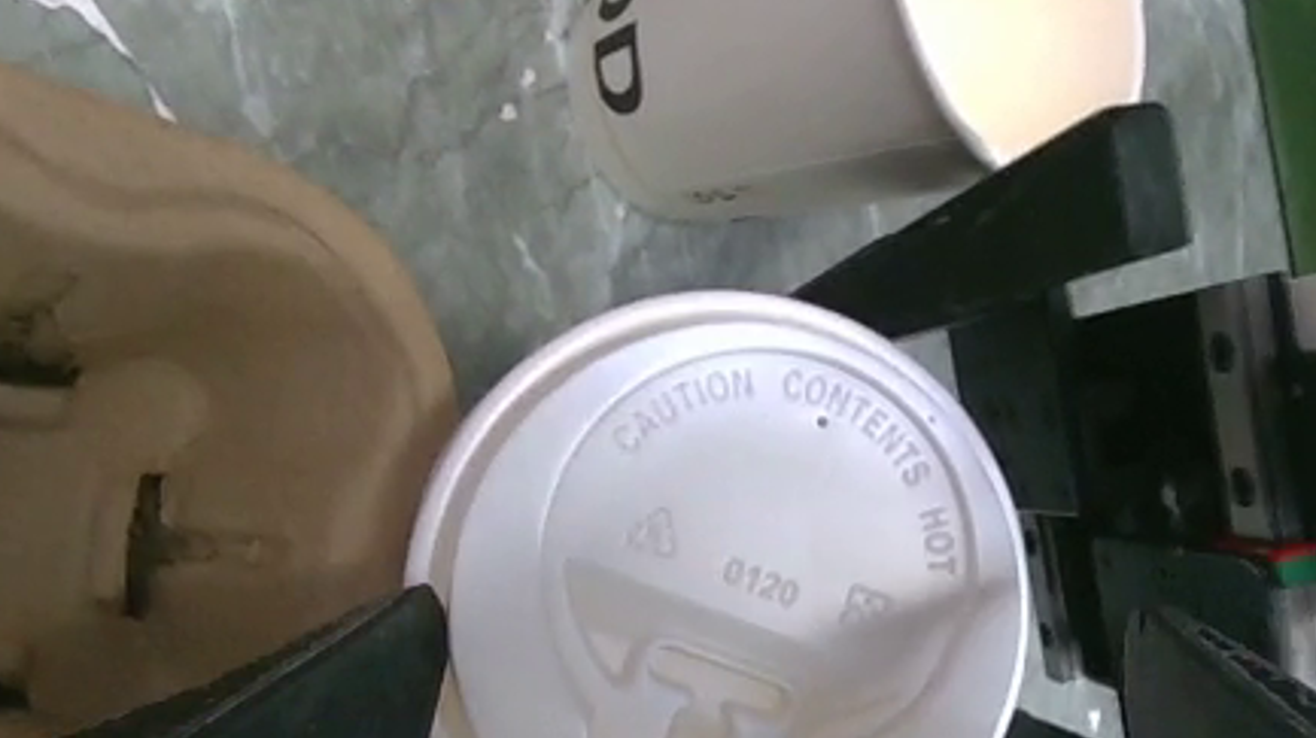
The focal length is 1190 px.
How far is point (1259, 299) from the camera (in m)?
0.167
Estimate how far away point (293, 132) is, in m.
0.232
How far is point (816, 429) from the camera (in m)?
0.173
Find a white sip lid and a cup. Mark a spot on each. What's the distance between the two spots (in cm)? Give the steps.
White sip lid: at (718, 536), depth ≈ 16.3 cm
Cup: at (907, 4), depth ≈ 21.0 cm
Gap across the image ≈ 9.6 cm
Depth gap = 21.0 - 16.3 = 4.7 cm
Total distance = √(gap across the image² + depth gap²) = √(9.6² + 4.7²) = 10.7 cm
